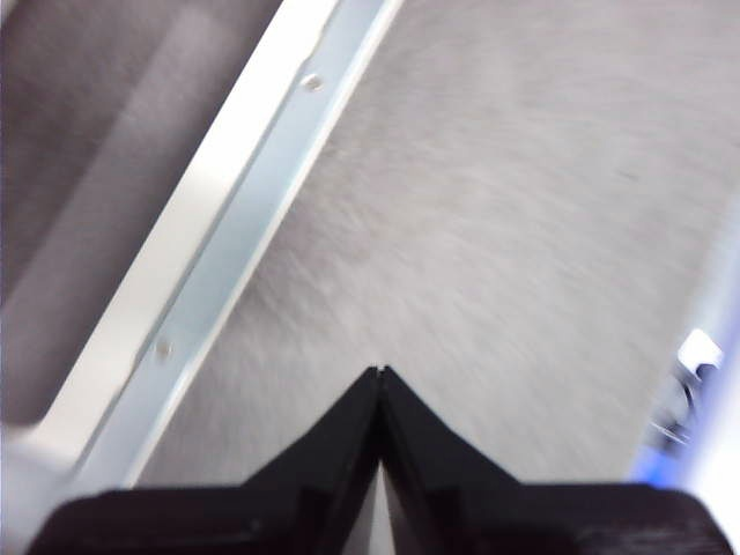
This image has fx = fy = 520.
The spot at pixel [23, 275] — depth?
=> 0.233 m.
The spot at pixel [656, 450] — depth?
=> 0.274 m.
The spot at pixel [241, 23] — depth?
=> 0.252 m.
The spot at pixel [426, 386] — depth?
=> 0.257 m.
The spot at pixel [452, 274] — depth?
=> 0.263 m.
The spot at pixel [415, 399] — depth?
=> 0.110 m.
